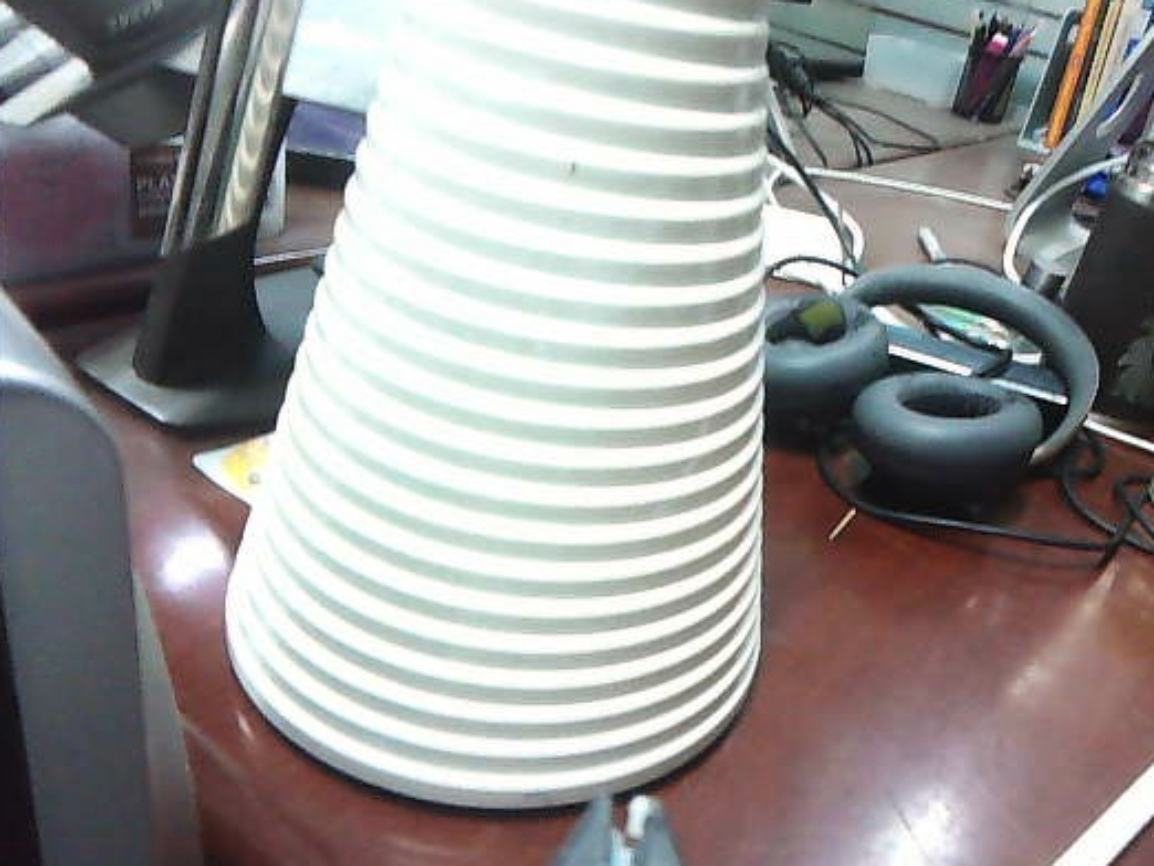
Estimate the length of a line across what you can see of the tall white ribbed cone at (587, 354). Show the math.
Physical span: about 12.5 cm
Edge pixels: (298, 350), (760, 357)
Span in the image = sqrt((760 - 298)^2 + (357 - 350)^2) = 462 px
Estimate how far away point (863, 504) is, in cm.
45.1
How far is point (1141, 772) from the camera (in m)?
0.34
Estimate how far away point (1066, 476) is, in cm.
51.7
